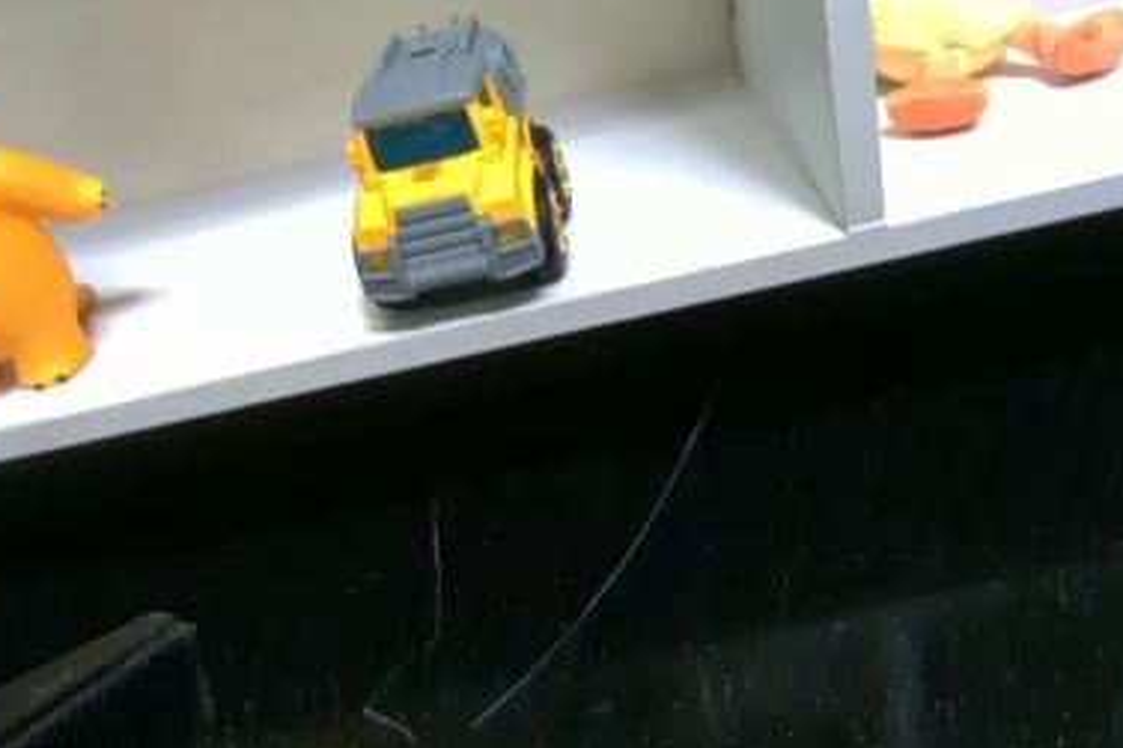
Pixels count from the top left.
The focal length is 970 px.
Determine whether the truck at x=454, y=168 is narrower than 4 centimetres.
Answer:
No
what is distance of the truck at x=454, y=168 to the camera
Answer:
288 millimetres
